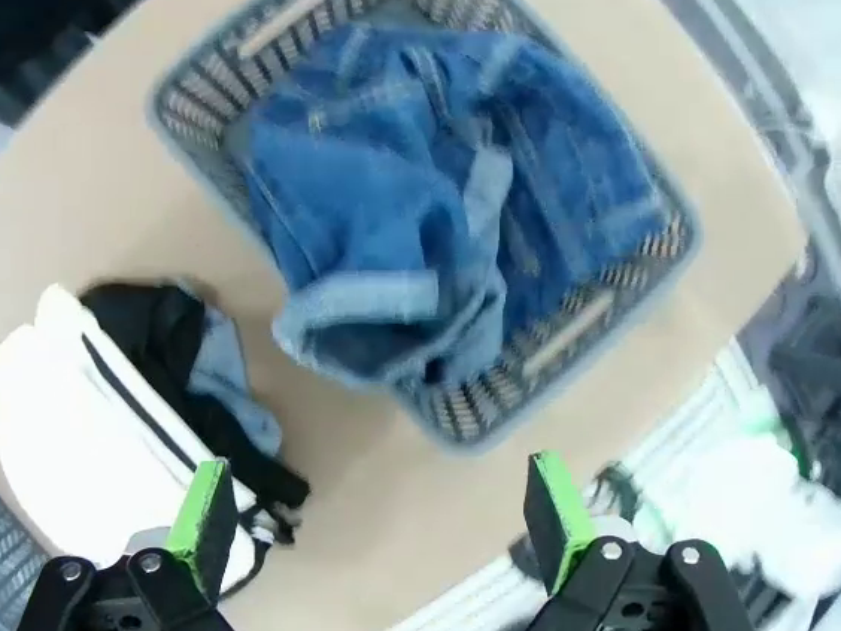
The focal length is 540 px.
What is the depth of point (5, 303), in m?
0.430
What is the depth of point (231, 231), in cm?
42.3
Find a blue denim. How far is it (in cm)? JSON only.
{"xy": [383, 155], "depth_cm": 28.0}
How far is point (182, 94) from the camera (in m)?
0.316
